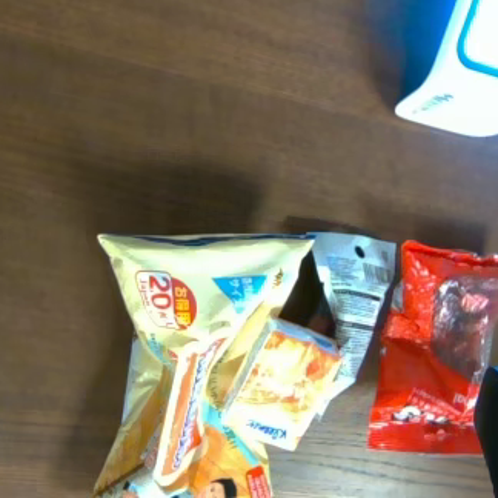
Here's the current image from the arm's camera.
Could you estimate how far the yellow snack bag located at (205, 285) is from the camera?
28.5 cm
The yellow snack bag located at (205, 285) on the left side of the tool? (yes/no)
Yes
